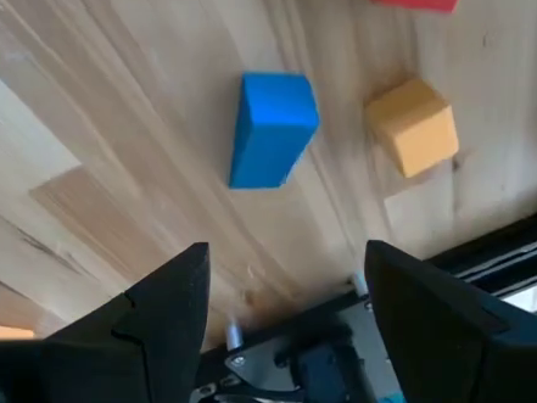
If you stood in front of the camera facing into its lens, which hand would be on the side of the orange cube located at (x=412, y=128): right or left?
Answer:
Left.
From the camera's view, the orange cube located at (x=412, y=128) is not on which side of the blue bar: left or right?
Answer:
Left.
